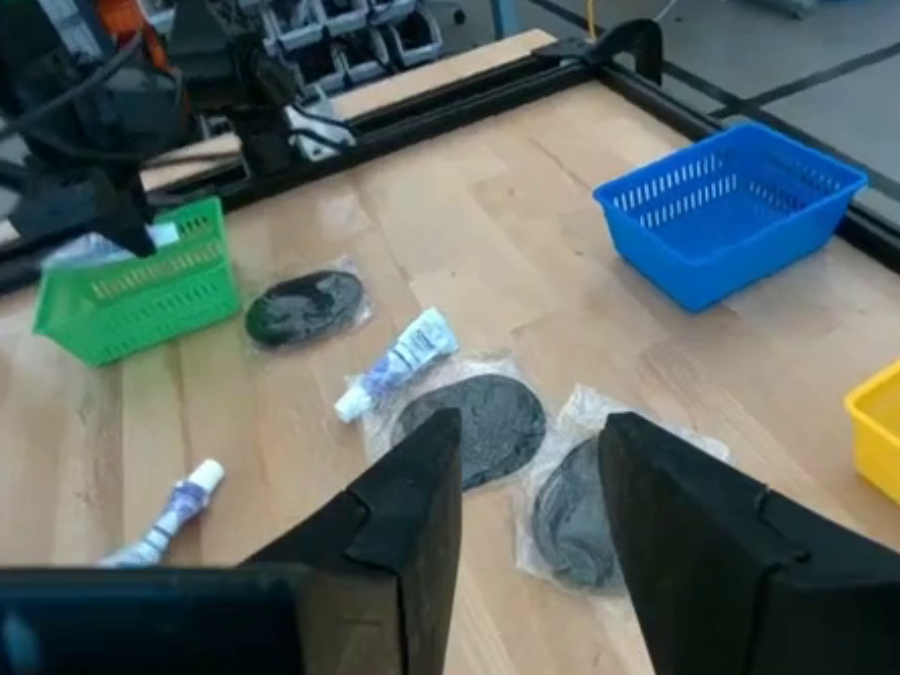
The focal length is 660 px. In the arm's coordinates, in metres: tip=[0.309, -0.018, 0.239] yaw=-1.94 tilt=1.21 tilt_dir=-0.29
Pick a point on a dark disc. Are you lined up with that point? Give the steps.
Dark disc: at (307, 307)
Where the gripper would land if it went straight down: below the picture
Error right in the picture ≈ -0.188 m
Error up in the picture ≈ 0.330 m
Picture right, in the arm's axes = (cos(yaw), sin(yaw)) = (cos(-1.94), sin(-1.94)) = (-0.361, -0.933)
Picture up, in the arm's axes = (-sin(yaw), cos(yaw)) = (0.933, -0.361)
Move = error right · picture right + error up · picture up = -0.188 · (-0.361, -0.933) + 0.330 · (0.933, -0.361) = (0.376, 0.056) m
New position = tip + move = (0.309, -0.018) + (0.376, 0.056) = (0.685, 0.038) m
Distance to move = √(0.376² + 0.056²) = 0.380 m
Lined up (within 0.02 m)? 0.380 ≥ 0.02, so no
